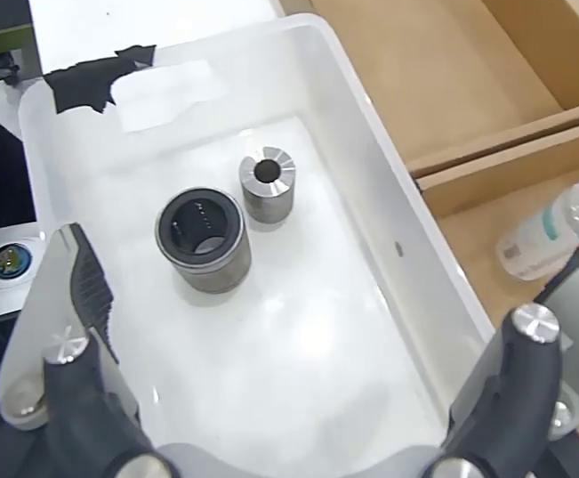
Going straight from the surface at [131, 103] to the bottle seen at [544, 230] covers 11 in.
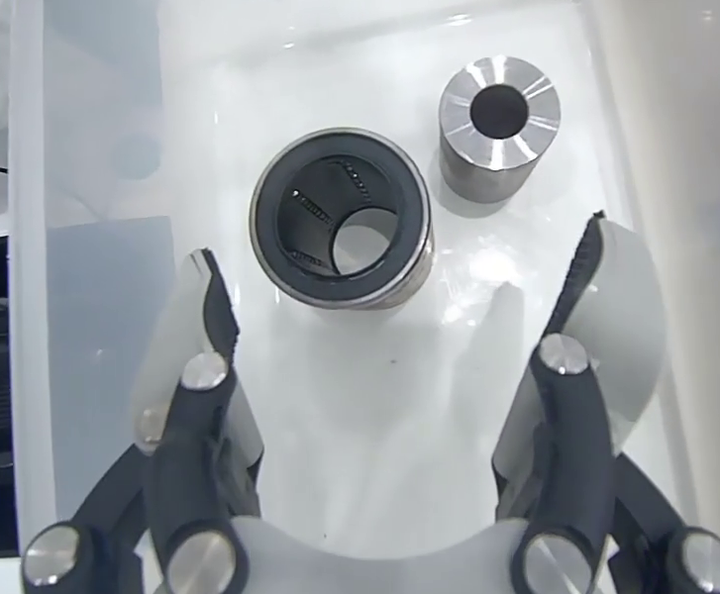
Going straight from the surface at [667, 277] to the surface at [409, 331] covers 4 in.
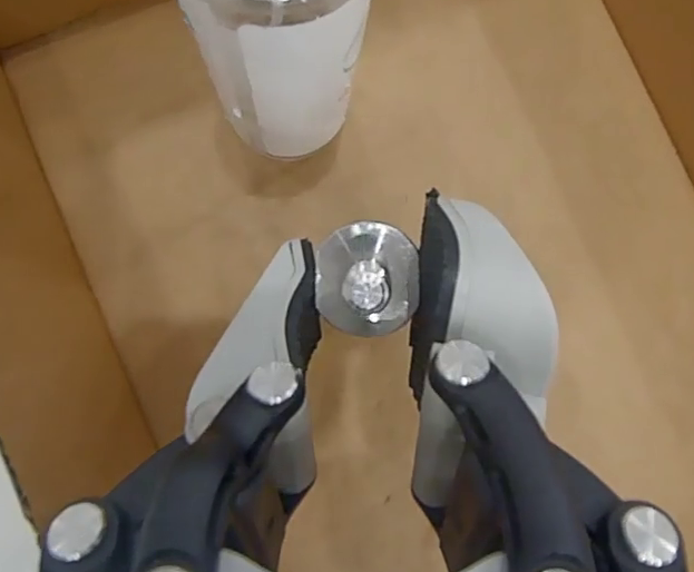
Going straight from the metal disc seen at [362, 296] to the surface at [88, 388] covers 3 in.
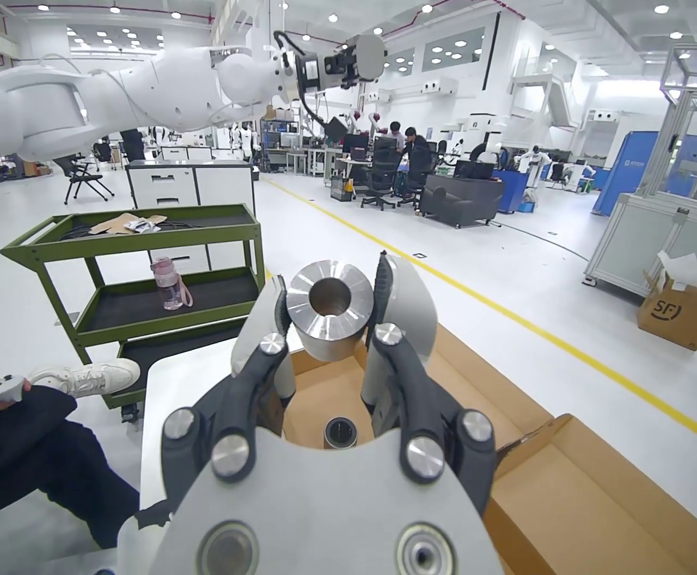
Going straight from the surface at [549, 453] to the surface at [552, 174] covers 289 in.
